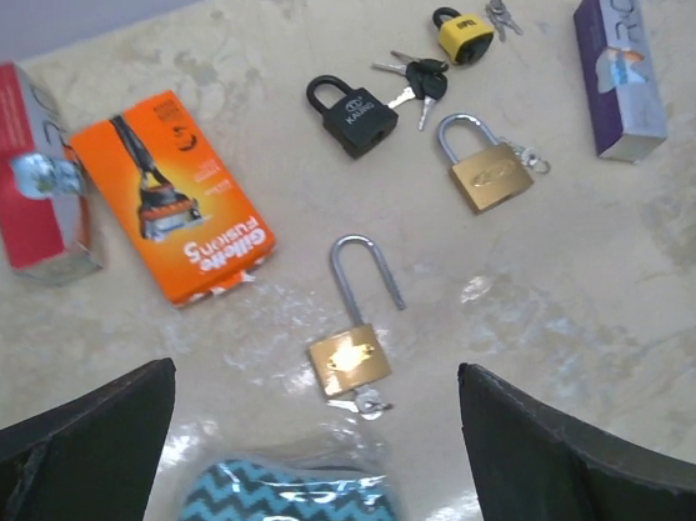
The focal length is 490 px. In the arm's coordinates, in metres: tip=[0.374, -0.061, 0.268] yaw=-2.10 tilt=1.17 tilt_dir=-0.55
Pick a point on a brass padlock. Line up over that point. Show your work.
Brass padlock: at (487, 175)
Spot straight below the gripper: (314, 425)
Offset right in the picture ≈ 0.159 m
Offset up in the picture ≈ 0.226 m
Picture right, in the arm's axes = (cos(yaw), sin(yaw)) = (cos(-2.10), sin(-2.10)) = (-0.505, -0.863)
Picture up, in the arm's axes = (-sin(yaw), cos(yaw)) = (0.863, -0.505)
Move = offset right × picture right + offset up × picture up = 0.159 × (-0.505, -0.863) + 0.226 × (0.863, -0.505) = (0.115, -0.251) m
New position = tip + move = (0.374, -0.061) + (0.115, -0.251) = (0.489, -0.312) m
Distance to move = √(0.115² + (-0.251)²) = 0.276 m
Lined up already (within 0.02 m)? 0.276 ≥ 0.02, so no
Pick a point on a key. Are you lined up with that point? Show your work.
Key: at (365, 399)
Spot straight below the gripper: (314, 425)
Offset right in the picture ≈ 0.042 m
Offset up in the picture ≈ 0.022 m
Picture right, in the arm's axes = (cos(yaw), sin(yaw)) = (cos(-2.10), sin(-2.10)) = (-0.505, -0.863)
Picture up, in the arm's axes = (-sin(yaw), cos(yaw)) = (0.863, -0.505)
Move = offset right × picture right + offset up × picture up = 0.042 × (-0.505, -0.863) + 0.022 × (0.863, -0.505) = (-0.002, -0.047) m
New position = tip + move = (0.374, -0.061) + (-0.002, -0.047) = (0.372, -0.108) m
Distance to move = √((-0.002)² + (-0.047)²) = 0.047 m
Lined up (within 0.02 m)? 0.047 ≥ 0.02, so no
